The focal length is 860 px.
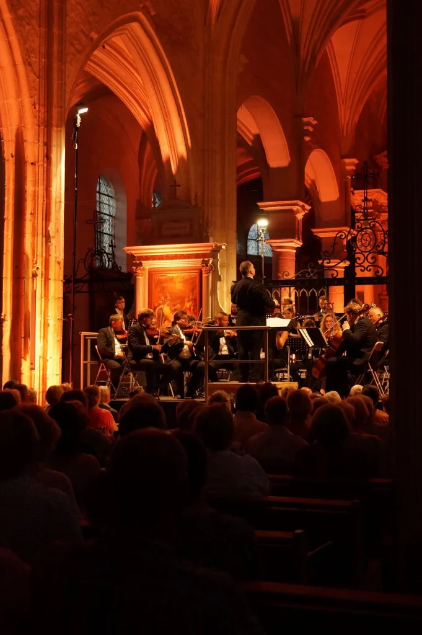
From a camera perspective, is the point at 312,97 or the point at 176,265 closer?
the point at 176,265

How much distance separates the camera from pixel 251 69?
1978 cm

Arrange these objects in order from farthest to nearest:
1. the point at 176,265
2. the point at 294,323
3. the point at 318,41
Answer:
the point at 318,41 → the point at 176,265 → the point at 294,323

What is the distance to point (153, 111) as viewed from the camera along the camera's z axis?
17375 mm

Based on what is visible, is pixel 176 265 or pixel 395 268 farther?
pixel 176 265

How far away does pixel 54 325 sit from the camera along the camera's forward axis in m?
12.7

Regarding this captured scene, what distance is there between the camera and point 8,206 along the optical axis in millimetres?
12734

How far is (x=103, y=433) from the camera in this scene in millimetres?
5434

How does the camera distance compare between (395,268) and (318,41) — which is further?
(318,41)

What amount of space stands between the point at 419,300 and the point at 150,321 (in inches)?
324

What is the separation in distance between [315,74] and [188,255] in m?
9.47

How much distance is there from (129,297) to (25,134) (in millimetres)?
8788

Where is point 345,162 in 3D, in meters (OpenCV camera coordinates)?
(4.02, -4.64, 25.77)

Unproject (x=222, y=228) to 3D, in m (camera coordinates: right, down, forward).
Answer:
(0.23, -1.81, 17.53)

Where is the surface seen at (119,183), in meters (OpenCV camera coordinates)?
(-2.60, -3.84, 24.66)

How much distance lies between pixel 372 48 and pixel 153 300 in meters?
12.1

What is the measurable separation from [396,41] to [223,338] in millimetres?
8814

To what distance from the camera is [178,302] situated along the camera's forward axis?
16969 mm

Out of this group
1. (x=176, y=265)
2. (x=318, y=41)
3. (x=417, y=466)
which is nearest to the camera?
(x=417, y=466)

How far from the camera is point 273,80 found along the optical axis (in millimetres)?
20766

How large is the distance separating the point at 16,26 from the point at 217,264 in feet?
20.3

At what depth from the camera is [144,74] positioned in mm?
17234

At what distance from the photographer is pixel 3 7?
12.5 meters
